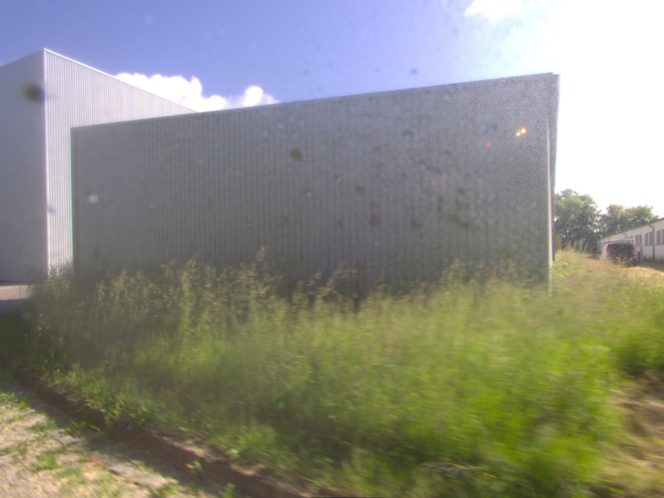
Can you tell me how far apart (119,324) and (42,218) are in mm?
26824

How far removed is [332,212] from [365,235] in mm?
952

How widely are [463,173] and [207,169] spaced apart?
269 inches

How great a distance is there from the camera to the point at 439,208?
322 inches

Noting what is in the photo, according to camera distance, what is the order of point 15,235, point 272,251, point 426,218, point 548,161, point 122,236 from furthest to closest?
point 15,235 > point 122,236 > point 272,251 > point 426,218 > point 548,161

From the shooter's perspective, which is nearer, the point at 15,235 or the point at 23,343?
the point at 23,343

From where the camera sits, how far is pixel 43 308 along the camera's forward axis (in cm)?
708

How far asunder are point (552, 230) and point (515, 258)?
0.79 meters

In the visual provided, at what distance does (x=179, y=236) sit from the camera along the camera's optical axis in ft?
38.4

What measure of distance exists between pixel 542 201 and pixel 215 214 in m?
7.90

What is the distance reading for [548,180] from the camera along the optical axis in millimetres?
7243

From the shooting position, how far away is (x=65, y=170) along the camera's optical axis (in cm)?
2761

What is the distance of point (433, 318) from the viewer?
4404 mm

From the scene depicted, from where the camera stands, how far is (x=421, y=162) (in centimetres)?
836

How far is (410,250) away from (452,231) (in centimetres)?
93

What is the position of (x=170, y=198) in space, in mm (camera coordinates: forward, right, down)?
(11833, -4608, -1381)

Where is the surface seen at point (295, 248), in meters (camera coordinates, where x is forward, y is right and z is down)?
(9.83, -0.87, -0.01)

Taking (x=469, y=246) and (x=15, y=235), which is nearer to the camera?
(x=469, y=246)

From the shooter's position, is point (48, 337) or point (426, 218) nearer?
point (48, 337)

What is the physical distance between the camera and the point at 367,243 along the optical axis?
29.3 feet

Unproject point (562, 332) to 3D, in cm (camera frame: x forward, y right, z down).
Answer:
(457, 263, 91)

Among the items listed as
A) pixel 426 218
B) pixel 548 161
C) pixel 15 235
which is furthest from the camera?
pixel 15 235

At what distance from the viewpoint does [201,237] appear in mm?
11294
